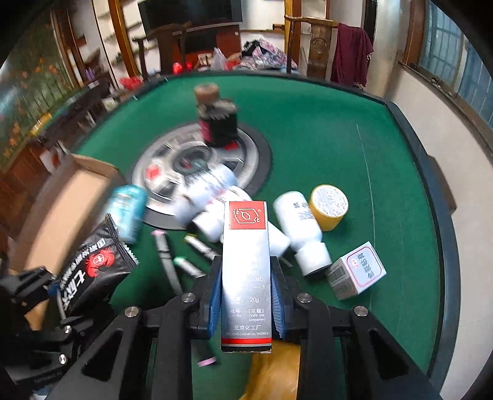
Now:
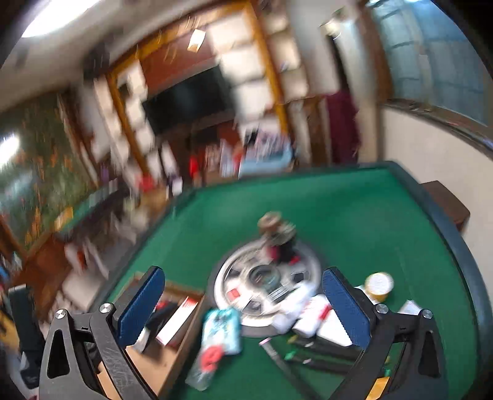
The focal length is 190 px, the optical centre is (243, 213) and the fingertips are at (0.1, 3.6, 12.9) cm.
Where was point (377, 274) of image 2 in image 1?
[332, 188]
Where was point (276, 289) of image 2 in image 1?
[197, 172]
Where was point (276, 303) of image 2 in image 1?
[189, 187]
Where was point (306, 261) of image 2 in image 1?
[247, 150]
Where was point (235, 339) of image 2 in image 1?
[131, 222]
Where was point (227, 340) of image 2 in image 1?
[121, 222]
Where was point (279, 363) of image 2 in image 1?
[166, 263]
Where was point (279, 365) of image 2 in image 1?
[165, 265]
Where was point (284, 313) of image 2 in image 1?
[188, 198]
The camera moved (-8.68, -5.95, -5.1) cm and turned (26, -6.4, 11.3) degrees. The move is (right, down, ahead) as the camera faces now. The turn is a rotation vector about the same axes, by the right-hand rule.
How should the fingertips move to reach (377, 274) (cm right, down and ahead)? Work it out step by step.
Same point in image 1: (332, 188)
Lens distortion: too large to triangulate
Depth by eye ~ 22.0 cm
Right of the camera ~ 20.0 cm
Down from the camera ~ 9.2 cm
From the fingertips = (right, down, depth) - fingertips = (20.0, 9.2, 22.0) - (0.1, 3.6, 12.9) = (19.9, 5.6, 9.1) cm
If I closed now, would that point be between the fingertips? no
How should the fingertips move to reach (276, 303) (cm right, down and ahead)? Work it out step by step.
Same point in image 1: (189, 187)
Lens distortion: too large to triangulate
Depth by eye ~ 27.8 cm
Right of the camera ~ 5.4 cm
Down from the camera ~ 14.5 cm
From the fingertips = (right, down, depth) - fingertips = (5.4, 14.5, 27.8) - (0.1, 3.6, 12.9) = (5.3, 10.9, 14.9) cm
If I closed now, would that point be between the fingertips? no
